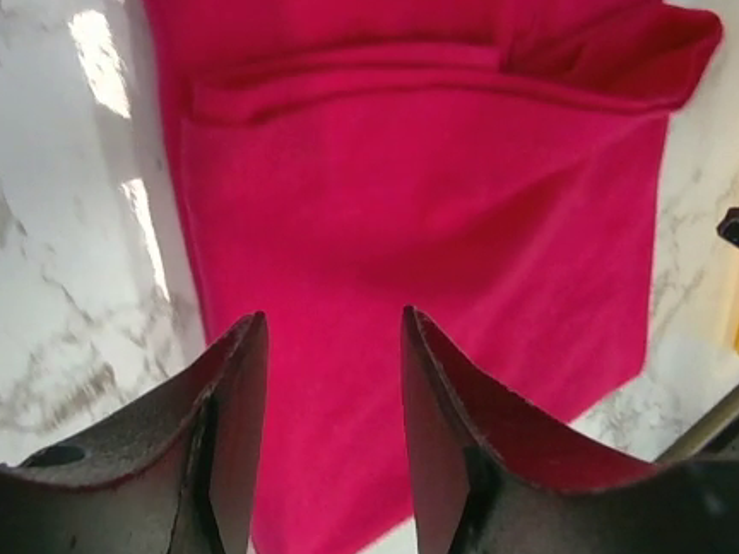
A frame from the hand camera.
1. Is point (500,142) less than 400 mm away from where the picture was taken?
Yes
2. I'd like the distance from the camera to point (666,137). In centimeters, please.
30.1 cm
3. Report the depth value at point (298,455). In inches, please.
9.2 in
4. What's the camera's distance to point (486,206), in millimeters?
243 mm
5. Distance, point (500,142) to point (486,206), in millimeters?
24 mm
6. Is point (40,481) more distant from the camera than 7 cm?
No
